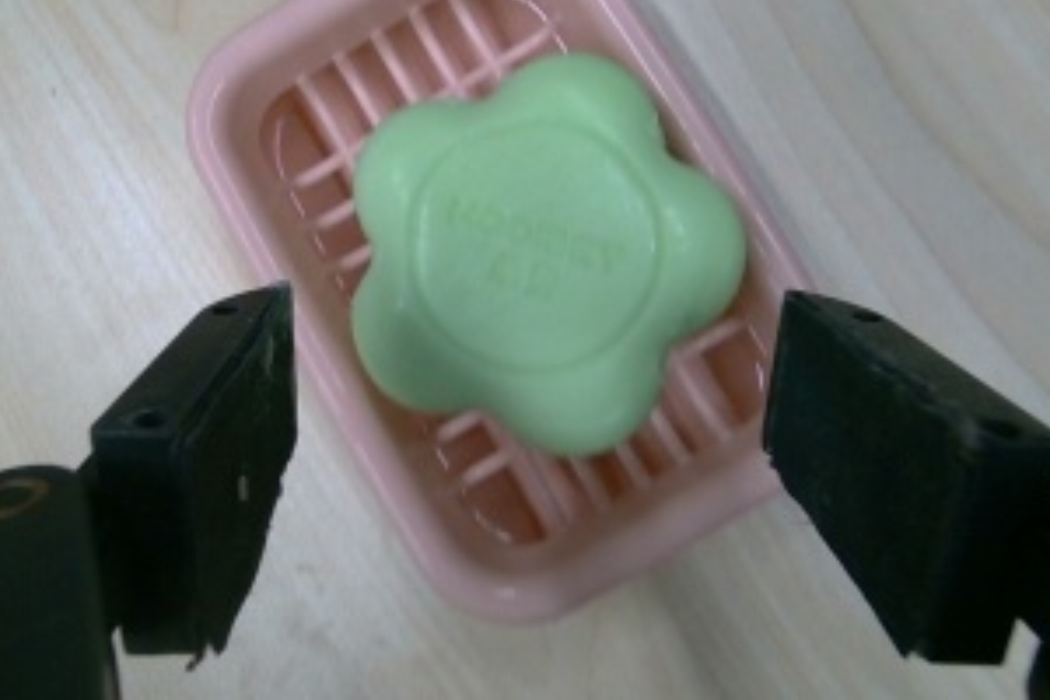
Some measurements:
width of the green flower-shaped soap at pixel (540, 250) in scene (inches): 2.4
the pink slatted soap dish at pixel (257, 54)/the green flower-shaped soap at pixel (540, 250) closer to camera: green flower-shaped soap
